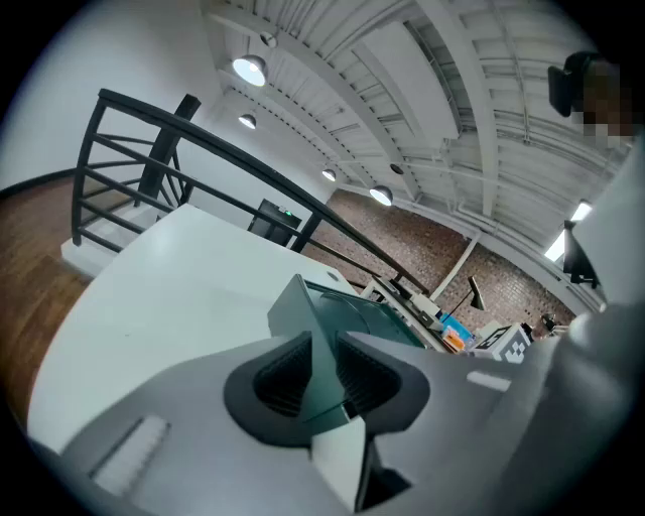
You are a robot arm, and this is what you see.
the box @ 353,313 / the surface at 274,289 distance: 0.15 m
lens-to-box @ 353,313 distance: 0.21 m
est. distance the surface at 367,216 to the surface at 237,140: 4.37 m
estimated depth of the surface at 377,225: 3.98 m
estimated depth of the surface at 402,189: 3.73 m
